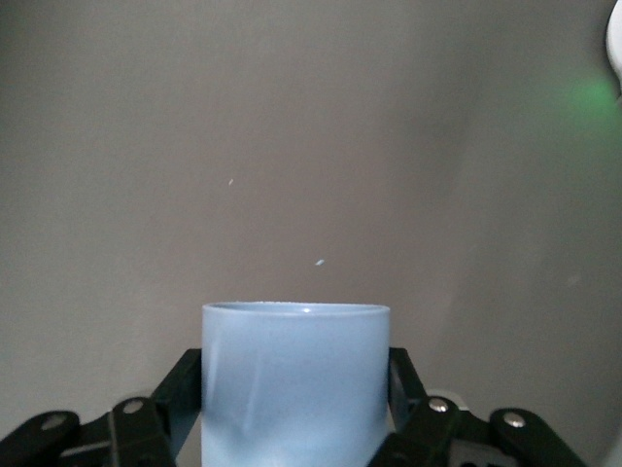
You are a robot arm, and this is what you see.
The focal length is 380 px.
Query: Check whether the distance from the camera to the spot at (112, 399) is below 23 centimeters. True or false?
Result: False
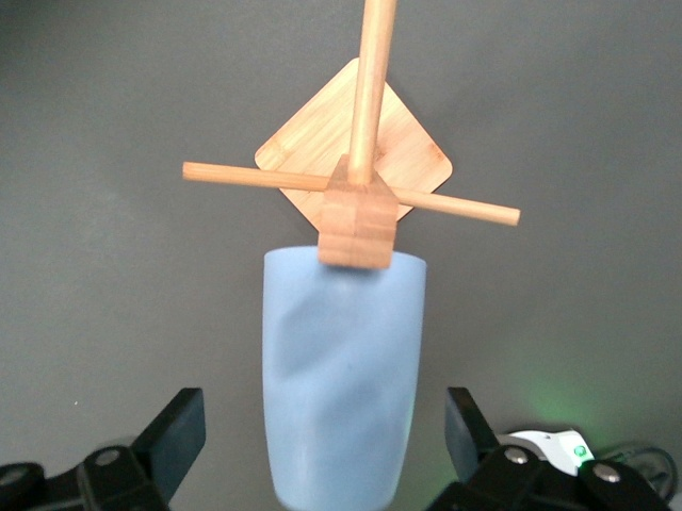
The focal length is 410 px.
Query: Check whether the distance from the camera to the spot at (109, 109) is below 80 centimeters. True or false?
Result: True
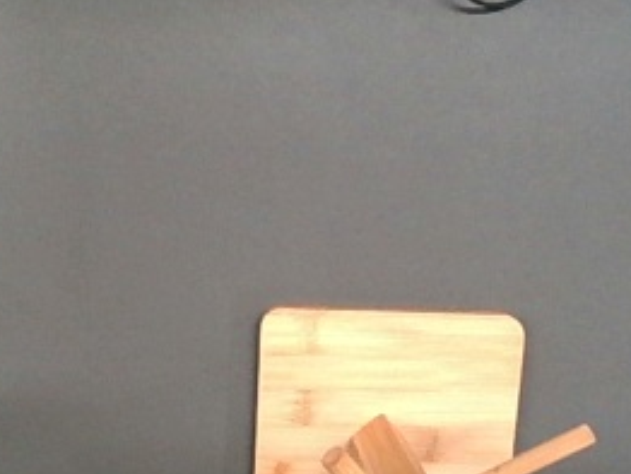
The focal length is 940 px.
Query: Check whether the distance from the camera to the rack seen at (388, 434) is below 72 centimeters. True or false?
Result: True
